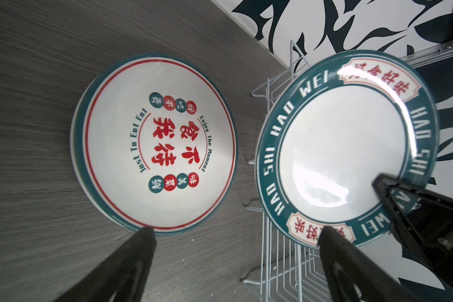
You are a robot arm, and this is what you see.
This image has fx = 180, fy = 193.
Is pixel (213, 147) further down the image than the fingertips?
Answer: No.
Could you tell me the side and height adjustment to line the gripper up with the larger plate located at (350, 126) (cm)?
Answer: Right 11.4 centimeters; up 1.9 centimeters.
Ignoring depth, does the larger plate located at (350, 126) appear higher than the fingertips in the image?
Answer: Yes.
